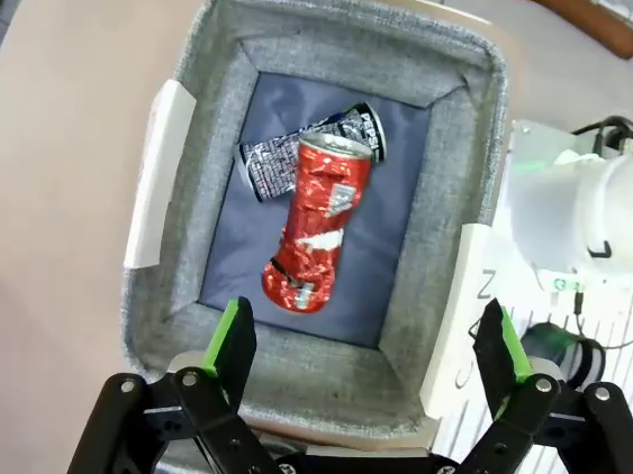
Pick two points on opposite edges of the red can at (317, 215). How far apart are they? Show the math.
Actual span ≈ 13.1 cm
Opposite edges: (291, 310), (340, 137)
Apparent span = sqrt((340 - 291)^2 + (310 - 137)^2) = 180 px
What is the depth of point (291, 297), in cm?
29.5
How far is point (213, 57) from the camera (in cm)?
29.5
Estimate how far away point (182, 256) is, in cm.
32.2
